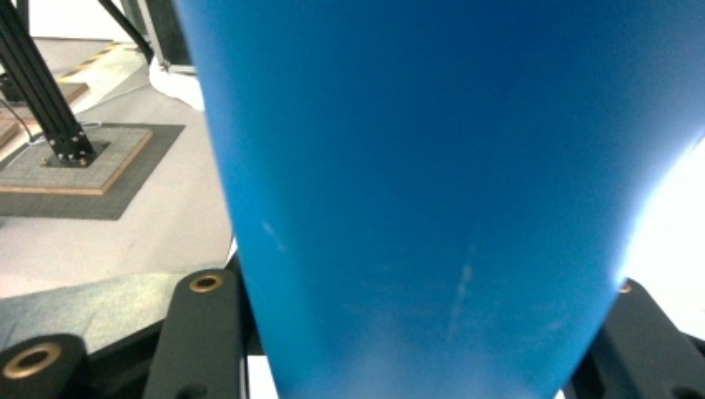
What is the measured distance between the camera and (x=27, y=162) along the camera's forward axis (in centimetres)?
136.3

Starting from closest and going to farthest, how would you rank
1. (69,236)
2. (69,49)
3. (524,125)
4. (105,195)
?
1. (524,125)
2. (69,236)
3. (105,195)
4. (69,49)

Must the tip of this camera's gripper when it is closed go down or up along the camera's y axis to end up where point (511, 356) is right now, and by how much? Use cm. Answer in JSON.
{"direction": "down", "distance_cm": 2.2}

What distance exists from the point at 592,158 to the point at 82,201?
152.2cm

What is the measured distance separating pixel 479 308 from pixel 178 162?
1.537m

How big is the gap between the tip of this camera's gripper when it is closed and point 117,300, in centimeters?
32.0

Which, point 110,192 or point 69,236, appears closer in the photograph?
point 69,236

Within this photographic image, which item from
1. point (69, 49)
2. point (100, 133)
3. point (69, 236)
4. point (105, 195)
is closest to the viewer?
point (69, 236)

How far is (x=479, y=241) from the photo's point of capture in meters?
0.049

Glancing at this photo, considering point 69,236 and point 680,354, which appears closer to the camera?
point 680,354

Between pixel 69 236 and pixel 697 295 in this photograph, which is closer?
pixel 697 295

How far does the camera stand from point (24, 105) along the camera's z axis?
1.660 meters

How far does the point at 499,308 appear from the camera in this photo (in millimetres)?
56

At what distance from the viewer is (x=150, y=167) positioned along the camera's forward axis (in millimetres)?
1384

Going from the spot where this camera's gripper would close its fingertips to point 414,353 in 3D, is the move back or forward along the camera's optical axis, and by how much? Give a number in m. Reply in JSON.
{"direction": "back", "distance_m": 0.050}

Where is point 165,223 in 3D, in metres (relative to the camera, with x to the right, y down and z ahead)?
(-0.603, 0.080, 1.163)

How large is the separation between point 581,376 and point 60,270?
129.4 cm

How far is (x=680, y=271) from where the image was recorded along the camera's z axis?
9.41 inches

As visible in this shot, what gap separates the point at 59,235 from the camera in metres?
1.112

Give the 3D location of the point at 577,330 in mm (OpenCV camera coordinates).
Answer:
(40, 23, 64)

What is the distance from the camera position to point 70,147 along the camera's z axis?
1.352 m

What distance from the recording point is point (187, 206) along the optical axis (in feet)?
4.013

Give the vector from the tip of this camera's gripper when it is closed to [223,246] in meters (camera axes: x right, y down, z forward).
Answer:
(-0.398, 0.139, 0.982)

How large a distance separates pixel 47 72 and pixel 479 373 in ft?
5.424

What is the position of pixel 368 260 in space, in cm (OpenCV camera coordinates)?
(0.2, 0.9, 5.2)

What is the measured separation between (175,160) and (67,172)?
1.223ft

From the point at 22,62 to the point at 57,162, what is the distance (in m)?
0.368
